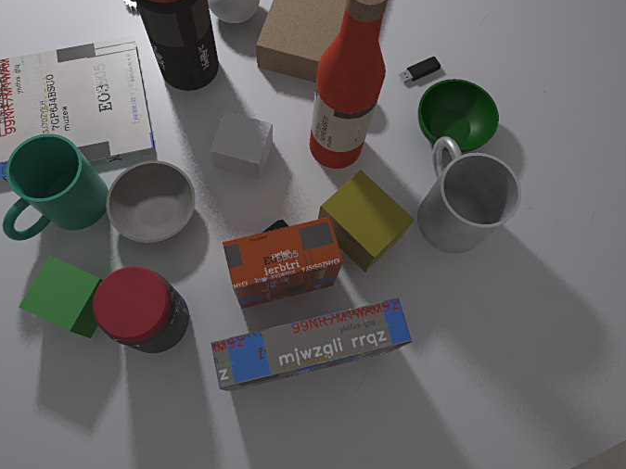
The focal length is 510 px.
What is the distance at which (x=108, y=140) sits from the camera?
559 mm

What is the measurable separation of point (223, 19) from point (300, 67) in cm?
11.0

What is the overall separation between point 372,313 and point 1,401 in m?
0.366

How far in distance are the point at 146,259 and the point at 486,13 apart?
1.681 ft

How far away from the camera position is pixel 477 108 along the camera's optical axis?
59.7 cm

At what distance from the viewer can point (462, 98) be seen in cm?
60.0

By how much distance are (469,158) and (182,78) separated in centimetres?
32.1

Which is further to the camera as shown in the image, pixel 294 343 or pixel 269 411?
pixel 269 411

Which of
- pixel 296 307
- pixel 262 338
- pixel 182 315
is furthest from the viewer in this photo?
pixel 296 307

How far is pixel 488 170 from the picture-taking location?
0.516 metres

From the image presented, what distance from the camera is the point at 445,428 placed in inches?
19.56

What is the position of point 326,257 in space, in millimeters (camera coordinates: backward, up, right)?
(-445, -20, 12)

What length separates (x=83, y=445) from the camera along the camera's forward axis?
18.53 inches

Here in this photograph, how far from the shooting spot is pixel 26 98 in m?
0.570

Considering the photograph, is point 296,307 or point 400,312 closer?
point 400,312

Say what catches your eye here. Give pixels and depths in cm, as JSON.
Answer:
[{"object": "book", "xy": [42, 102], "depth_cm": 56.9}, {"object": "cube", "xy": [64, 297], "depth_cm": 46.0}, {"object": "bowl", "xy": [458, 114], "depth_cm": 60.4}]

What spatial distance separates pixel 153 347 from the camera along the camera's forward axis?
17.99 inches

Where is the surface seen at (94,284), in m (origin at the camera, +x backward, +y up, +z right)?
(-0.466, -0.046, -0.203)
